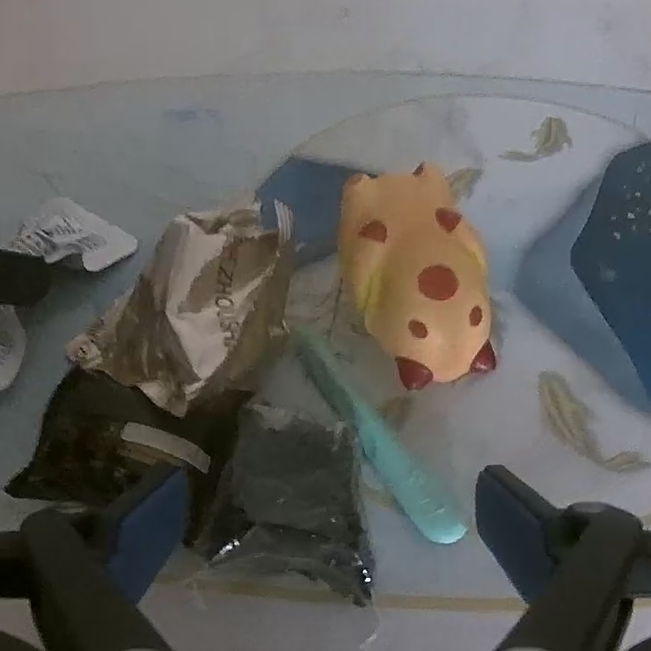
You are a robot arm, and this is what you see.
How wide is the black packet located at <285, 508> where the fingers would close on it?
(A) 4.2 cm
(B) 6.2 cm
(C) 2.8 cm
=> A
